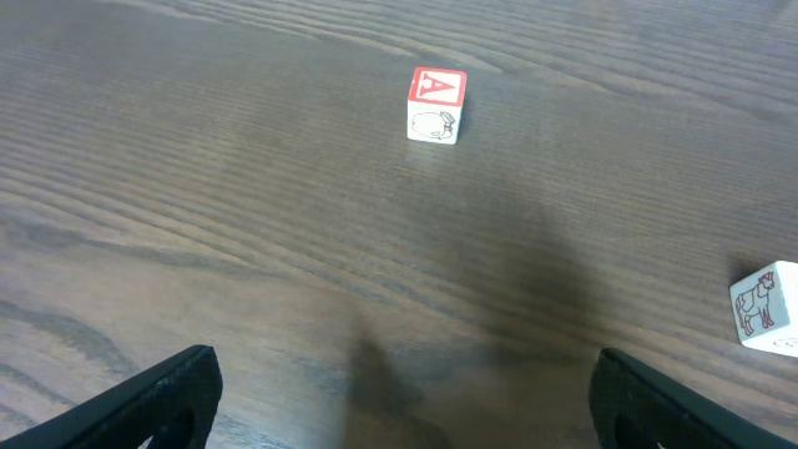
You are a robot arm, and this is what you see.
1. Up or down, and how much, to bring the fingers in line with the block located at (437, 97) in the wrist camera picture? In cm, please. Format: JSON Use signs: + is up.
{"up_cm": 3.7}
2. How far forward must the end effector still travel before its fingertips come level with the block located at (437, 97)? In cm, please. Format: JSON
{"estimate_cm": 16.2}
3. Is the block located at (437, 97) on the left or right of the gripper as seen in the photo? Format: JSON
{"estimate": "right"}
